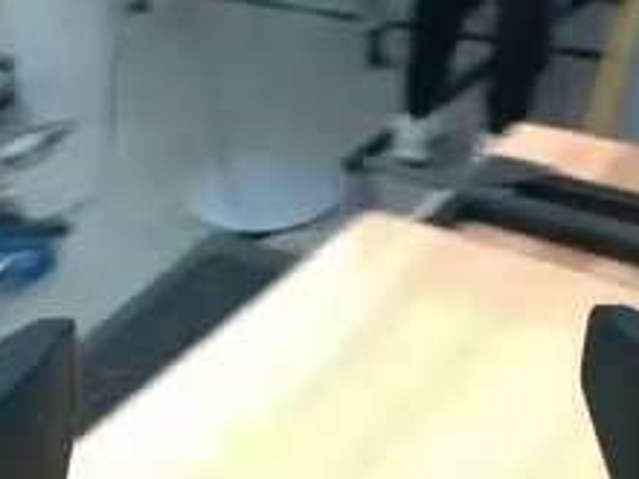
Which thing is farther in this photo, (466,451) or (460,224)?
(460,224)

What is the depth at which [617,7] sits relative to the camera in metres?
3.041

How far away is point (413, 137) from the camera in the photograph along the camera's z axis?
2402mm

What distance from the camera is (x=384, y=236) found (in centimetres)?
52.6

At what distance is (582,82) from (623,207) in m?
1.975

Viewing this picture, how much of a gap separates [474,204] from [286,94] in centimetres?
210.2

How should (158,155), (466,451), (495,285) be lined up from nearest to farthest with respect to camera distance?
(466,451) < (495,285) < (158,155)

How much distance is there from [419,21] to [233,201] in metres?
0.620

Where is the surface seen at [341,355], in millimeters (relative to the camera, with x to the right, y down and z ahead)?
(9, 54, 443)

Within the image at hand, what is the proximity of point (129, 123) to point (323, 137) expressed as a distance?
1.986 feet

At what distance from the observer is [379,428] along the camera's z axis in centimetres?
40.1

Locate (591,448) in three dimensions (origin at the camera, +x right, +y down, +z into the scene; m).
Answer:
(0.106, 0.082, 0.383)

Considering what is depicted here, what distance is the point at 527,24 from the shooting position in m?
1.938

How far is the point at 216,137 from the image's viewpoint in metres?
2.625

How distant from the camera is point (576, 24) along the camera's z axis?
116.83 inches

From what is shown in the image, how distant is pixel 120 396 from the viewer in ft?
2.849

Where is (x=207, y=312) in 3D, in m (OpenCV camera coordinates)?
(-0.116, 0.074, 0.964)

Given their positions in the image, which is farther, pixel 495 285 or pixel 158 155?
pixel 158 155

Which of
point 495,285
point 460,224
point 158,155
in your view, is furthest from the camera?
point 158,155

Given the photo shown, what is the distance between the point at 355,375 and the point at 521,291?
0.323ft

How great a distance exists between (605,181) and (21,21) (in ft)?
10.424

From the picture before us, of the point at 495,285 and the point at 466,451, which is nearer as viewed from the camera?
the point at 466,451

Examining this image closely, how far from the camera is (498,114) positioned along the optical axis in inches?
82.19
